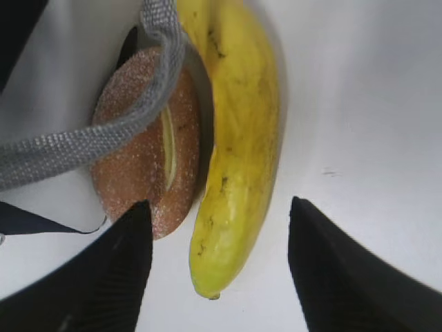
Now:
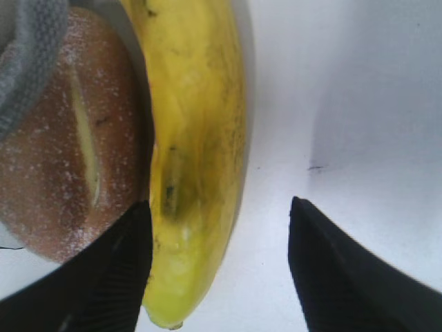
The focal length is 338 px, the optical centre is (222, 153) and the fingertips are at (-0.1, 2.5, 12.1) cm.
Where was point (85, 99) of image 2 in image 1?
[171, 111]
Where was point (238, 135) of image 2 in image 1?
[274, 144]
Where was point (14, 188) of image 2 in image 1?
[118, 171]
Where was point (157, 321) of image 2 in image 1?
[203, 289]
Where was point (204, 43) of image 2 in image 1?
[257, 77]
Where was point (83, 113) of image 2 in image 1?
[168, 121]
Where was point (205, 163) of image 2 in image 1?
[252, 161]
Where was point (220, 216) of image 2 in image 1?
[259, 203]
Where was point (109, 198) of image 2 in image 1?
[182, 182]
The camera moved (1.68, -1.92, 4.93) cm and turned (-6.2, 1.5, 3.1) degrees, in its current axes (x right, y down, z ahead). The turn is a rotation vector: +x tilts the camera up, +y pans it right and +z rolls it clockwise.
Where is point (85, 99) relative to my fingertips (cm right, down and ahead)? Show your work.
Match in image 1: (171, 111)
Lens distortion: small
Corrected for the turn = (171, 111) rotated by (6.2, -1.5, -3.1) degrees = (158, 76)
Shift in x = 158 - 85 = 73 px
Pixels from centre = 158 - 222 = -64 px
Depth = (focal length × move right - pixels from centre × move ahead) / shift = (338 × 1.68 - (-64) × 4.93) / 73 = (567.84 - (-315.52)) / 73 = 883.36 / 73 = 12.1 cm
Right of the camera = (x - centre x) × depth / focal length = (85 - 222) × 12.1 / 338 = -4.9 cm
Down from the camera = (y - centre y) × depth / focal length = (99 - 153) × 12.1 / 338 = -1.9 cm
From the fingertips = (right, down, depth) - fingertips = (-4.9, -1.9, 12.1) - (-0.1, 2.5, 12.1) = (-4.8, -4.4, 0.0) cm
If I closed now, would that point be between the fingertips? no
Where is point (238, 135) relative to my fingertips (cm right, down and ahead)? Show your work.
Match in image 1: (274, 144)
Lens distortion: small
Corrected for the turn = (274, 144) rotated by (6.2, -1.5, -3.1) degrees = (264, 105)
Shift in y = 105 - 135 = -30 px
Pixels from centre = 105 - 153 = -48 px
Depth = (focal length × move down - pixels from centre × move ahead) / shift = (338 × (-1.92) - (-48) × 4.93) / (-30) = (-648.96 - (-236.64)) / (-30) = -412.32 / (-30) = 13.7 cm
Right of the camera = (x - centre x) × depth / focal length = (238 - 222) × 13.7 / 338 = 0.6 cm
Down from the camera = (y - centre y) × depth / focal length = (135 - 153) × 13.7 / 338 = -0.7 cm
From the fingertips = (right, down, depth) - fingertips = (0.6, -0.7, 13.7) - (-0.1, 2.5, 12.1) = (0.7, -3.2, 1.6) cm
If I closed now, would that point be between the fingertips? no
